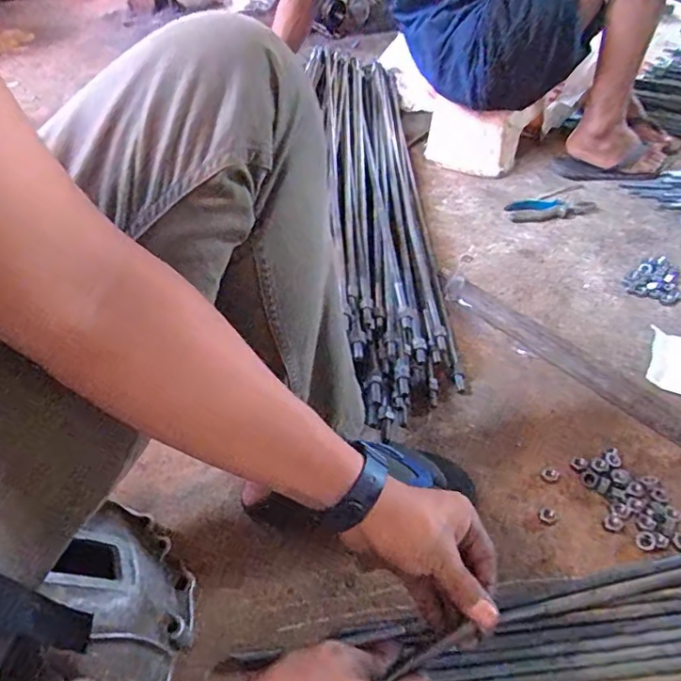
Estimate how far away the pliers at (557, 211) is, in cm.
106.4
